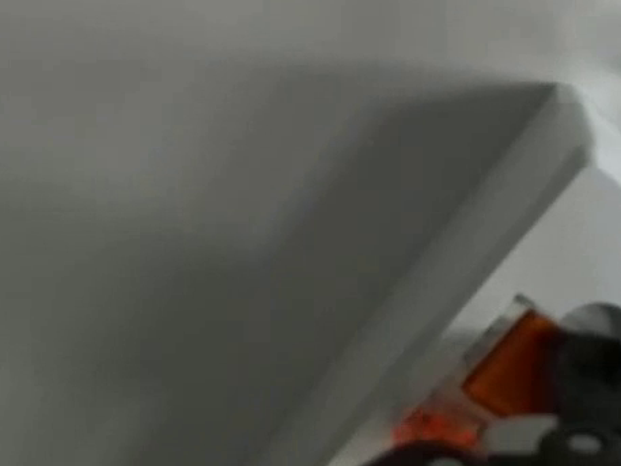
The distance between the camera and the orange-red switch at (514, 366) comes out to 16.4 cm.
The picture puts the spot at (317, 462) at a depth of 18.9 cm.
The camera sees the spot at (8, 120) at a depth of 20.3 cm.
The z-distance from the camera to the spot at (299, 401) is 21.8 cm.
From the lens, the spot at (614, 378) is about 14.5 cm away.
